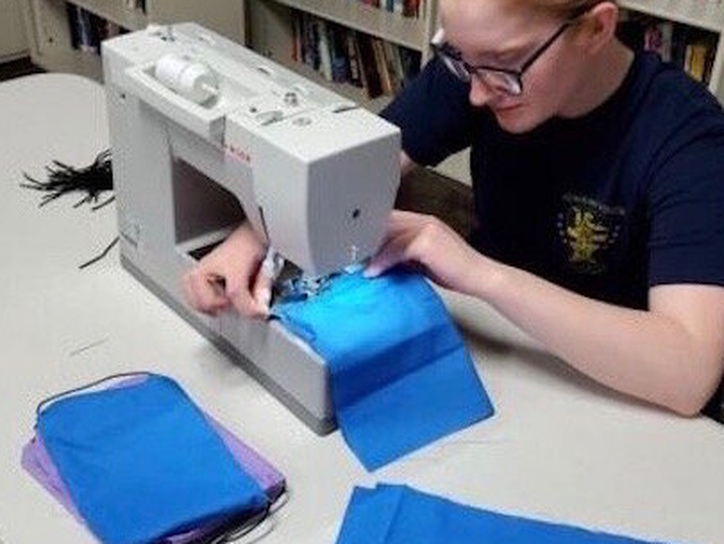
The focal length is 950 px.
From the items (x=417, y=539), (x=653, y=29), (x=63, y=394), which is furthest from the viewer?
(x=653, y=29)

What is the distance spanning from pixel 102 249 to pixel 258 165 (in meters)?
0.43

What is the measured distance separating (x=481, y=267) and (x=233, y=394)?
301 millimetres

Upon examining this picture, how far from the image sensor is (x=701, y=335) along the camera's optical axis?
3.25ft

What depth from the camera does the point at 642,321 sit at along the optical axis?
3.26ft

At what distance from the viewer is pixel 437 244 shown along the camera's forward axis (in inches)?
40.6

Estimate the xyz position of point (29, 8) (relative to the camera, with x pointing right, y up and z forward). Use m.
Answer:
(-1.30, 1.03, 3.70)

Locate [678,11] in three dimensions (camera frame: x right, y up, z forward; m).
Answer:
(0.80, 0.66, 2.39)

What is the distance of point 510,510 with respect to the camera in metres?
0.89

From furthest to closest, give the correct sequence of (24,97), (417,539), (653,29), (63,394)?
(653,29) > (24,97) > (63,394) > (417,539)

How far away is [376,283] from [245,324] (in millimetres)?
146

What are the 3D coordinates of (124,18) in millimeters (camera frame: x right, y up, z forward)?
(-821, 874, 3278)

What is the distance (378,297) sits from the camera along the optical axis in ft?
3.29

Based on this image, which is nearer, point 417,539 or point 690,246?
point 417,539

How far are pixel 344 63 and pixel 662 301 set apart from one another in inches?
100

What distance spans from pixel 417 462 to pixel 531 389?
177mm

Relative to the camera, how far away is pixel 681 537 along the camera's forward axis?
0.87m

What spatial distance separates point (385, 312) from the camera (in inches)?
38.8

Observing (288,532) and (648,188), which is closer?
(288,532)

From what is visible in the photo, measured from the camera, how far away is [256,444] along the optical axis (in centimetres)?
96

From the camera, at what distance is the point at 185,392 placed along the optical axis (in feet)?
3.28

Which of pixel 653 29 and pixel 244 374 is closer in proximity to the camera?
pixel 244 374

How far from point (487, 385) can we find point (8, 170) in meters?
0.80
